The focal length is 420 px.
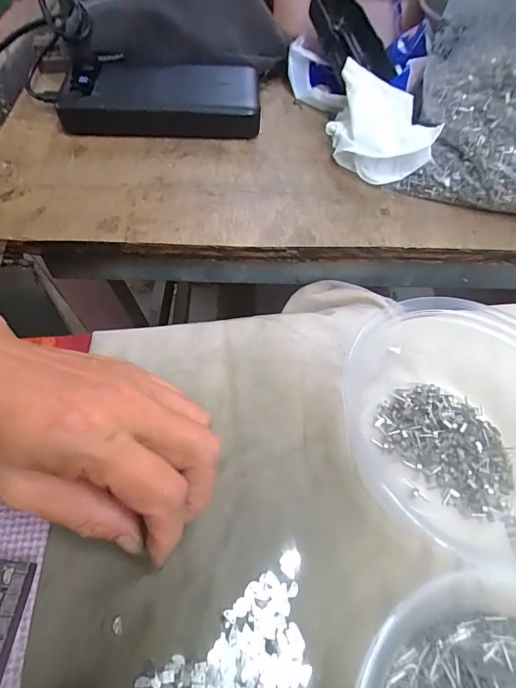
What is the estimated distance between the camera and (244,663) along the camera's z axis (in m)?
0.18

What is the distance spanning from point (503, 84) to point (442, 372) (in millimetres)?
198

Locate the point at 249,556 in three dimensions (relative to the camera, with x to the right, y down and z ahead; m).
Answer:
(-0.004, 0.101, 0.200)

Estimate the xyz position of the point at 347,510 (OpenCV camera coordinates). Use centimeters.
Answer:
(4.6, 8.5, 21.3)

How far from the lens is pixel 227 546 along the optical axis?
0.661 ft

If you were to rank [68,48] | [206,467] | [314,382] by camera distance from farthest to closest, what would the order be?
[68,48], [314,382], [206,467]

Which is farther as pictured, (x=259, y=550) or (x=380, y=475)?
(x=380, y=475)

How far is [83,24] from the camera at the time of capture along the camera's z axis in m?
0.33

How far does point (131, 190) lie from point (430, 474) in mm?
270

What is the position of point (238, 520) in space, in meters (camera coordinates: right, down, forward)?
(-0.010, 0.088, 0.208)

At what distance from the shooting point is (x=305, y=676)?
0.575ft

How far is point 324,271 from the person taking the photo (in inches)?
12.95

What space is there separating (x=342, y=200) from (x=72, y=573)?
0.28m

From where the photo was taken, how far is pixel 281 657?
0.585 feet

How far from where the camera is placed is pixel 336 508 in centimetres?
21.3

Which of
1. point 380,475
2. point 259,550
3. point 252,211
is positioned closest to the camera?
point 259,550

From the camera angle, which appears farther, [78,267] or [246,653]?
[78,267]

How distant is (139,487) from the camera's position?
15.5 centimetres

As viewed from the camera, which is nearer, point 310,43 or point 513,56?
point 513,56

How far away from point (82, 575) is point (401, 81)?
0.38 metres

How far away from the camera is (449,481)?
22.8 cm

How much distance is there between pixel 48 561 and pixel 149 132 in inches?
11.94

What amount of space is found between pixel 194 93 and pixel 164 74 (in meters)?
0.03
